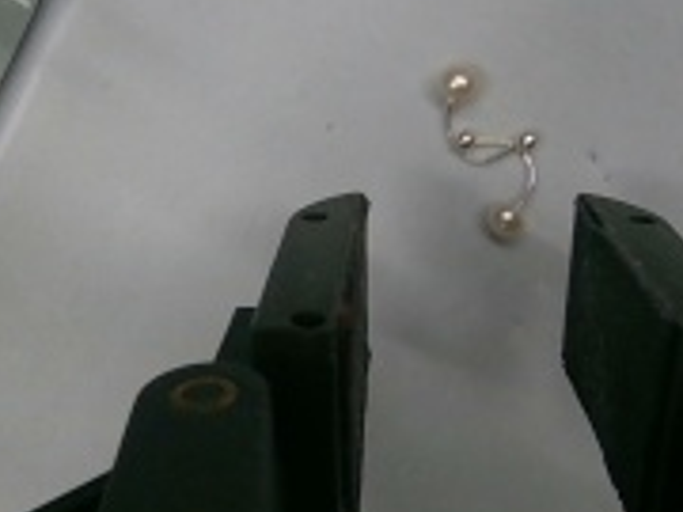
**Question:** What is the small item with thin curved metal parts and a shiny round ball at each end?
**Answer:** A piece of pearl-like jewellery

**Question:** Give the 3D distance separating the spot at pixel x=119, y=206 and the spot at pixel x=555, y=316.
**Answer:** 67 millimeters

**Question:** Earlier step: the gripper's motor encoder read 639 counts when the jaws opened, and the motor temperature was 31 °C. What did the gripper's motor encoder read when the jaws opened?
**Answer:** 639 counts

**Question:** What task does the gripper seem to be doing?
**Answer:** Reaching to pick up a small item

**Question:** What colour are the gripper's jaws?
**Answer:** The gripper's jaws are black.

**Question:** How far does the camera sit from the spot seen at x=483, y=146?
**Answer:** 119 millimeters

